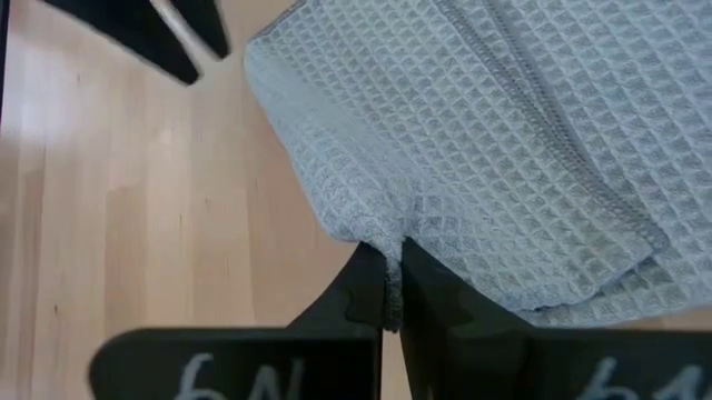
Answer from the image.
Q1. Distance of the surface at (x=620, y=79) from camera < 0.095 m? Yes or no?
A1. no

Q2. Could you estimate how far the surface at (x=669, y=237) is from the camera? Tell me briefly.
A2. Roughly 0.129 m from the viewpoint.

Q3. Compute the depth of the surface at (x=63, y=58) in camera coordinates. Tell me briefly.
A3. Estimated at 0.348 m.

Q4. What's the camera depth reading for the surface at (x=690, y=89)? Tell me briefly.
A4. 0.134 m, roughly.

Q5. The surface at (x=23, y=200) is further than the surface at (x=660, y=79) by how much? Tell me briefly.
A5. By about 0.210 m.

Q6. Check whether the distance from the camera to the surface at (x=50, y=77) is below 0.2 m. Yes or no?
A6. no

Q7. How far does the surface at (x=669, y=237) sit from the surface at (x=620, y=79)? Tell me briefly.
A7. 0.065 m

